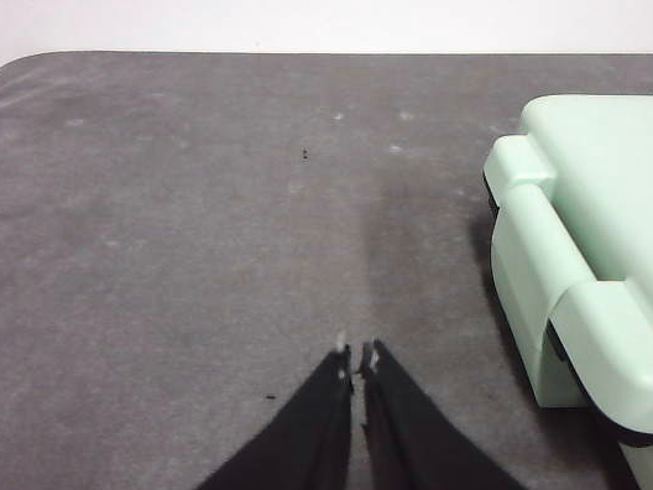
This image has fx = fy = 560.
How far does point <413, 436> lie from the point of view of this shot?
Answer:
8.3 centimetres
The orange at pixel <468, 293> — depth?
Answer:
orange not visible
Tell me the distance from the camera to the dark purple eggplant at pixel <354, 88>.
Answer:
not visible
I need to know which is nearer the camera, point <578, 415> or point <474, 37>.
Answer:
point <578, 415>
